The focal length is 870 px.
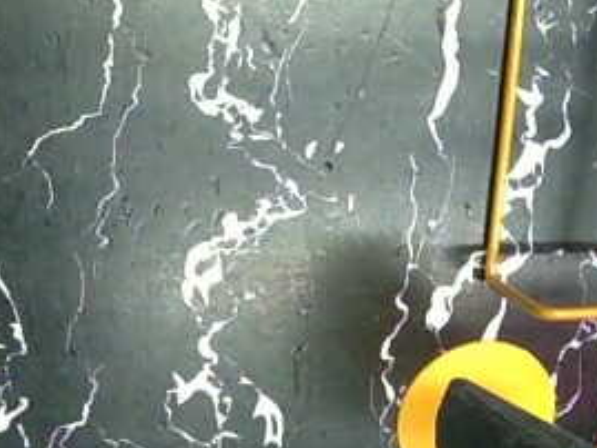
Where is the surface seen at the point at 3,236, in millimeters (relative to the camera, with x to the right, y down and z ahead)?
(-116, 5, 331)

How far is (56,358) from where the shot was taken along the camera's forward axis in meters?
0.347

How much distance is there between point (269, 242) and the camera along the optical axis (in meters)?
0.359

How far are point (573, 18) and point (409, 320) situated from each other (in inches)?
5.46

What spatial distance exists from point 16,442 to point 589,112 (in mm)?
276

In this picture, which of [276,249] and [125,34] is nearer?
[125,34]

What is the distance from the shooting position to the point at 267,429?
0.378 meters

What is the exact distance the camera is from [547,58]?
37.2 cm

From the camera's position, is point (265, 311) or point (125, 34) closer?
point (125, 34)

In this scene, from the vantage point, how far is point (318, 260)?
366 millimetres

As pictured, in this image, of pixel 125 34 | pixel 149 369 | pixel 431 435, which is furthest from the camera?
pixel 431 435

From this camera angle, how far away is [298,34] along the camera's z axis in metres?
0.344

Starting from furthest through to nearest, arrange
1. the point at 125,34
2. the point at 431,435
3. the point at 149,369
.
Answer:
the point at 431,435, the point at 149,369, the point at 125,34

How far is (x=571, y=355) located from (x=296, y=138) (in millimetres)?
164

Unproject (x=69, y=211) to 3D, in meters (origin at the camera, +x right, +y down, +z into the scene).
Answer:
(-0.090, -0.005, 0.336)

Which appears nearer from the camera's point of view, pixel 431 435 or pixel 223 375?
pixel 223 375

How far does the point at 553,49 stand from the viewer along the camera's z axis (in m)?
0.371

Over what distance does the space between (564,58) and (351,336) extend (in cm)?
14.2

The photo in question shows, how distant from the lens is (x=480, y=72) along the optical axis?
36.5 cm

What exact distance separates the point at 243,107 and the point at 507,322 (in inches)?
5.99

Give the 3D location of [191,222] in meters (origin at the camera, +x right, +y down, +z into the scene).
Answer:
(-0.043, 0.000, 0.349)

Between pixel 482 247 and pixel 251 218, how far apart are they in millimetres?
101

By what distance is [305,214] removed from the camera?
0.360 metres
